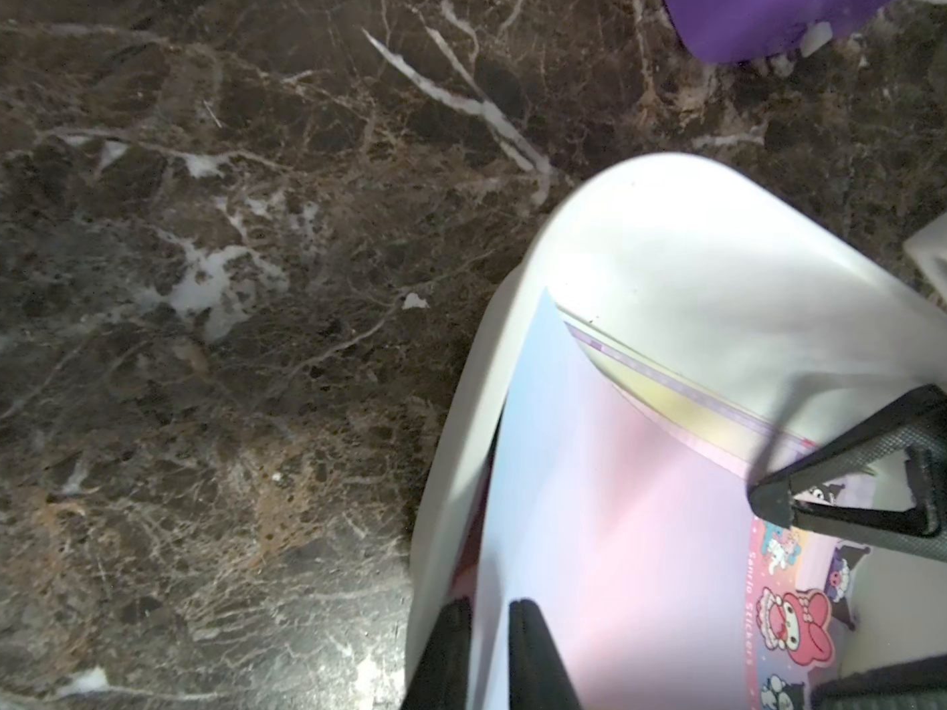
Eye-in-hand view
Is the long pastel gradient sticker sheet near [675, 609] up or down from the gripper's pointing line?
down

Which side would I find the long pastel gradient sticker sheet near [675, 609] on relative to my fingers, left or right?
right

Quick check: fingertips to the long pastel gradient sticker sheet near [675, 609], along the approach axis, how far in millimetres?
60mm

